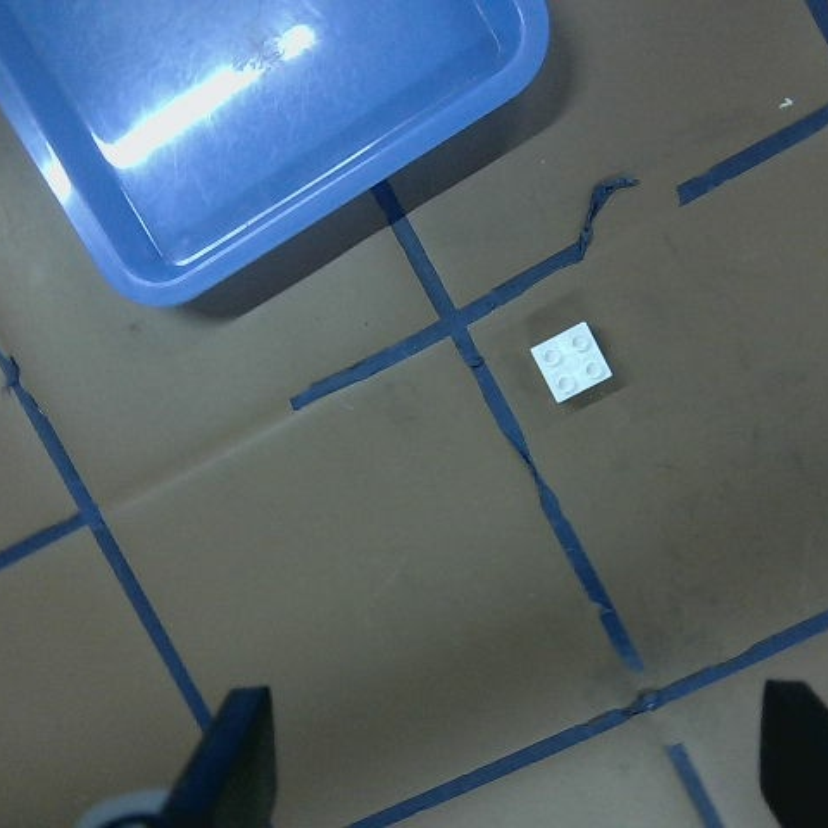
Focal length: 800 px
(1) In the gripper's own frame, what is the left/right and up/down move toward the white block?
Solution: Shift 48 millimetres to the right and 57 millimetres up.
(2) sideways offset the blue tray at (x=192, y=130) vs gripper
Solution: Looks like 155 millimetres to the left.
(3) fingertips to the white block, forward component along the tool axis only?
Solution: I'd say 258 millimetres.
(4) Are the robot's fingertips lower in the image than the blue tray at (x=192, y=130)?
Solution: Yes.
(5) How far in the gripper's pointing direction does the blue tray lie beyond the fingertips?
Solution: Estimated 297 millimetres.
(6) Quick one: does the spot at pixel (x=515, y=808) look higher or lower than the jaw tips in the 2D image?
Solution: In the 2D image, the spot at pixel (x=515, y=808) appears lower than the jaw tips.
